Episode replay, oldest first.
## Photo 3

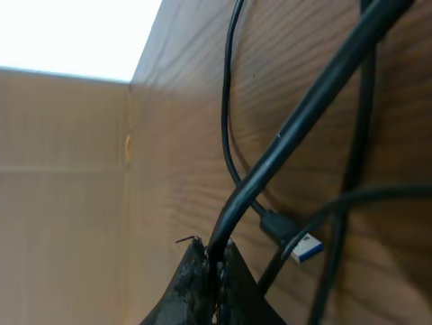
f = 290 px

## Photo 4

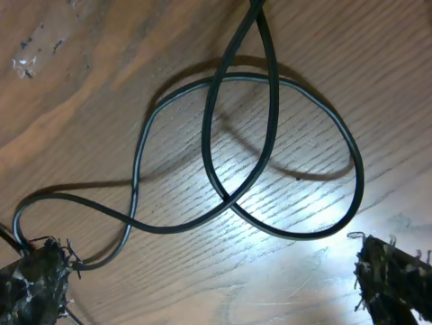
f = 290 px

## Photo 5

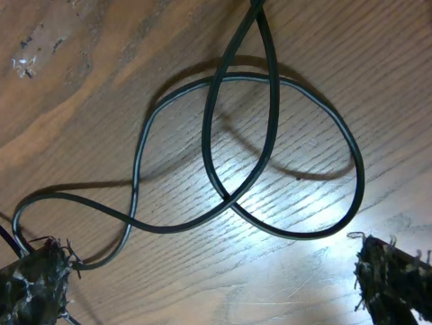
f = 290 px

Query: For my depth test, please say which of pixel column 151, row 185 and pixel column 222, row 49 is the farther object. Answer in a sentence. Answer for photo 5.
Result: For pixel column 151, row 185 versus pixel column 222, row 49, the deeper object is pixel column 151, row 185.
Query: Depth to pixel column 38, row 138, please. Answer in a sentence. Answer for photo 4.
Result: The estimated depth of pixel column 38, row 138 from the camera is 19.2 centimetres.
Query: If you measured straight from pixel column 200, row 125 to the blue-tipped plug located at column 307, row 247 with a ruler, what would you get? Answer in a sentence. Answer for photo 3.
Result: The 3D distance between pixel column 200, row 125 and the blue-tipped plug located at column 307, row 247 comes to 16.2 centimetres.
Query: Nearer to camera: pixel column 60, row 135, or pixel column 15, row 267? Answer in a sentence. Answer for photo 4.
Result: Of pixel column 60, row 135 and pixel column 15, row 267, the one in front from the camera's view is pixel column 15, row 267.
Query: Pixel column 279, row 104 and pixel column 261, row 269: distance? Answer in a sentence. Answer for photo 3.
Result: The 3D distance between pixel column 279, row 104 and pixel column 261, row 269 comes to 9.2 centimetres.
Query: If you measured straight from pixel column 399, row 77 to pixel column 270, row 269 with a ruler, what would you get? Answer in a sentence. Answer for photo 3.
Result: From pixel column 399, row 77 to pixel column 270, row 269 it is 9.4 centimetres.
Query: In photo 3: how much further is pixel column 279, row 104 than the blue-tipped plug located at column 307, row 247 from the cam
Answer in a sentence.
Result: Subtracting the depth of the blue-tipped plug located at column 307, row 247 from that of pixel column 279, row 104 gives 3.0 centimetres.
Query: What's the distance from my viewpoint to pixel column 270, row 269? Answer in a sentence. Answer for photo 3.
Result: The distance from the camera to pixel column 270, row 269 is 13.7 centimetres.
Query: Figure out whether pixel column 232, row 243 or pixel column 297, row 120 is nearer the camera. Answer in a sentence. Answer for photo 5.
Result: Comparing how far pixel column 297, row 120 and pixel column 232, row 243 are from the camera, the nearer is pixel column 297, row 120.
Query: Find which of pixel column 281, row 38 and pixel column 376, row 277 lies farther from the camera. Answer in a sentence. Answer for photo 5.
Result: From the camera's viewpoint, the farther of pixel column 281, row 38 and pixel column 376, row 277 is pixel column 281, row 38.
